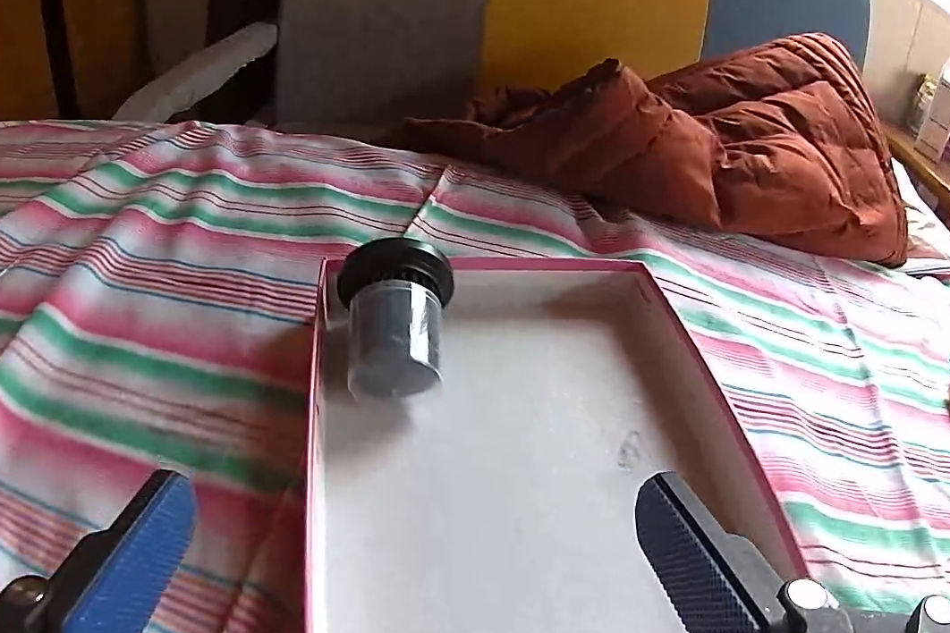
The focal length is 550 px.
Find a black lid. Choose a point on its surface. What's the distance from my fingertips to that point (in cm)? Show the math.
Where the fingertips would meet: pixel (412, 458), depth: about 13.1 cm
Black lid: pixel (395, 258), depth: about 25.8 cm
Ahead = object depth - fingertip depth = 25.8 - 13.1 = 12.7 cm
Right of the fingertips: about -0.8 cm
Down from the fingertips: about -6.1 cm
Straight-line distance = sqrt(ahead^2 + right^2 + down^2) = sqrt(12.7^2 + (-0.8)^2 + (-6.1)^2) = 14.1 cm
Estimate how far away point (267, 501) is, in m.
0.219
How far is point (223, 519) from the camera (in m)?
0.210
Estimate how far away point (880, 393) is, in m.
0.285
